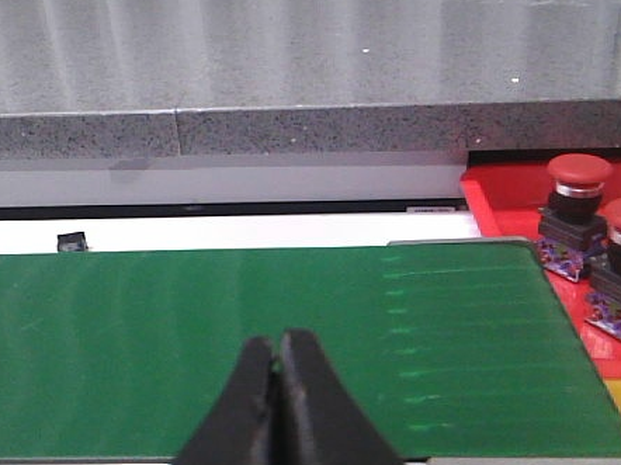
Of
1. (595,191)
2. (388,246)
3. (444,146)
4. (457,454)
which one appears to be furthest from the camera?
(444,146)

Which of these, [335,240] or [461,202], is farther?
[461,202]

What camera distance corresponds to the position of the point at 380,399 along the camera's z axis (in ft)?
0.92

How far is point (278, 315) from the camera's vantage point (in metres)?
0.33

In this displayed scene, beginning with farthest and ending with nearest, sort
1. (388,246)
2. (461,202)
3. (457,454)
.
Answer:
1. (461,202)
2. (388,246)
3. (457,454)

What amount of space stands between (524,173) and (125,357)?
1.154 feet

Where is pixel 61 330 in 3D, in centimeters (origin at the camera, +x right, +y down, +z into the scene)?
(-11.8, 4.6, 32.5)

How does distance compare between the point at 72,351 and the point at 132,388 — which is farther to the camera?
the point at 72,351

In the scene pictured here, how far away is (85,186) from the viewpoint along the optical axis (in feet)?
1.88

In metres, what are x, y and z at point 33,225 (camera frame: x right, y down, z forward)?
(-0.232, -0.006, 0.570)

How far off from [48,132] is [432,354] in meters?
0.37

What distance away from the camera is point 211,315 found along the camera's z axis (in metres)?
0.33

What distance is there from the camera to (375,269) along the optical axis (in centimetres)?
36.2

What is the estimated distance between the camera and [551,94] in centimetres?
51.1

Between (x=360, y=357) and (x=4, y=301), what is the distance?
183 mm

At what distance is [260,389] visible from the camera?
9.3 centimetres

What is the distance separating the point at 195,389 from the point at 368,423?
0.694ft

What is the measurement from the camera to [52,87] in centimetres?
58.0

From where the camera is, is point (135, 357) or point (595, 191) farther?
point (595, 191)

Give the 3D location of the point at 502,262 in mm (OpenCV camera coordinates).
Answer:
(98, 15, 363)

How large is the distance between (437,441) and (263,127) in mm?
317

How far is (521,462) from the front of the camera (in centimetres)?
24.8

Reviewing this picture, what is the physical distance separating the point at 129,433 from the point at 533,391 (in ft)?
0.52
